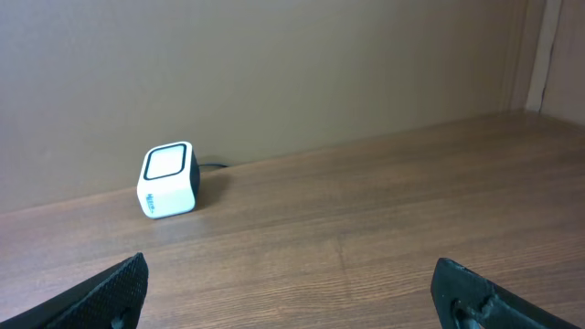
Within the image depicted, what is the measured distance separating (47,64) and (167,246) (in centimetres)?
40.2

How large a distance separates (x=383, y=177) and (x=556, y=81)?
416 mm

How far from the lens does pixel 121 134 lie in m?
0.588

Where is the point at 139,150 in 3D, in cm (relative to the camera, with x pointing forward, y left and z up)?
(60.5, 30.8, 2.7)

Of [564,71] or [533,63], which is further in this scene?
[533,63]

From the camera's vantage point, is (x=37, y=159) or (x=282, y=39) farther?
(x=37, y=159)

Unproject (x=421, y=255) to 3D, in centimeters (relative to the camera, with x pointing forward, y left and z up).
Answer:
(32.8, -14.7, -10.2)

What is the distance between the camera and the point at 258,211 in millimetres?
465

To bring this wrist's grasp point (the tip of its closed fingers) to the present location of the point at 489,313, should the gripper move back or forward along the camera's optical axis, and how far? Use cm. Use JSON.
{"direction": "back", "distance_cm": 2.6}

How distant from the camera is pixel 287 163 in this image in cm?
60.6

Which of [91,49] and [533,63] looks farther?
[533,63]

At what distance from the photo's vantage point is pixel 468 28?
563 millimetres

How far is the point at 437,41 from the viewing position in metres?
0.568

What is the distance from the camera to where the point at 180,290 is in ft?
1.132

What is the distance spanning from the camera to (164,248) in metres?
0.424

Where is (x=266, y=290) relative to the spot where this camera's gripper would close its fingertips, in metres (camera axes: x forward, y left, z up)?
(0.229, 0.025, -0.104)

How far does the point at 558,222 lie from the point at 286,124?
17.39 inches

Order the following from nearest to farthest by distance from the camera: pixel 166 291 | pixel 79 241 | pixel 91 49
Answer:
pixel 166 291 → pixel 79 241 → pixel 91 49

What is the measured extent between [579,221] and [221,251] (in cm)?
42.6

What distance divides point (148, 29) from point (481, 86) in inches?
25.89

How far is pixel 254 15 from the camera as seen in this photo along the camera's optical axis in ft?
1.707

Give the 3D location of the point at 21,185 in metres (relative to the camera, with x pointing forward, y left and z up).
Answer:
(0.613, 0.560, -0.045)

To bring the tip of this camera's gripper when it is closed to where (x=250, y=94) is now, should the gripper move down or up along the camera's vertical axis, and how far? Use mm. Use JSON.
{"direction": "up", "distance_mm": 169}

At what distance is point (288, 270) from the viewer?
0.343m

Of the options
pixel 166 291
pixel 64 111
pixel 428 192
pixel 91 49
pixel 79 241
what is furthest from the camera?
pixel 64 111

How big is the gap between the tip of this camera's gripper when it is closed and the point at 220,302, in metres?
0.263

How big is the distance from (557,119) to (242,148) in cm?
62.7
